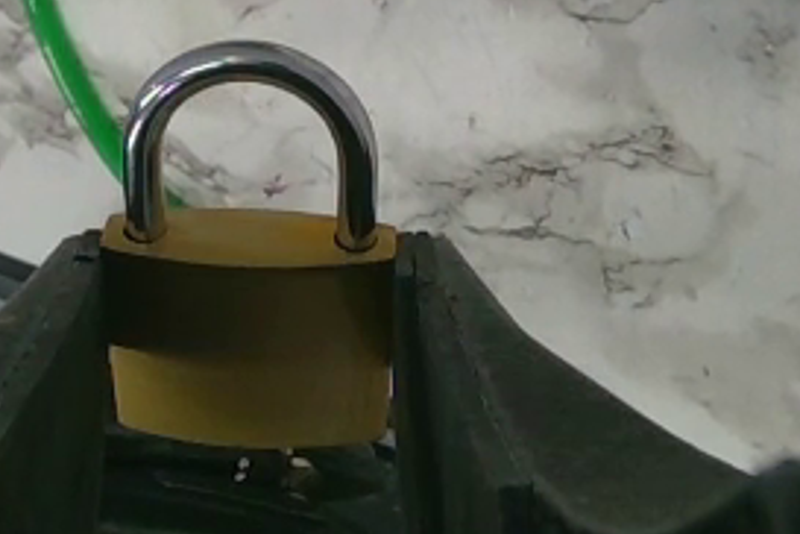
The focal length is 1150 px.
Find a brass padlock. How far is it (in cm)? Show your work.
Location: (247, 312)
Edges: (104, 244), (394, 244)
Apparent size = 394 − 104 = 290 px
True size ≈ 3.5 cm
Depth = focal length × true size ÷ apparent size = 1150 × 3.5 ÷ 290 = 13.9 cm
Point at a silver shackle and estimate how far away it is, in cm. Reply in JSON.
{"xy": [268, 63], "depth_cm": 12.7}
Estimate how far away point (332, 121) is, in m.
0.131
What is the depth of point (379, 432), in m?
0.148
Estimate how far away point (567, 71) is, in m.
0.320
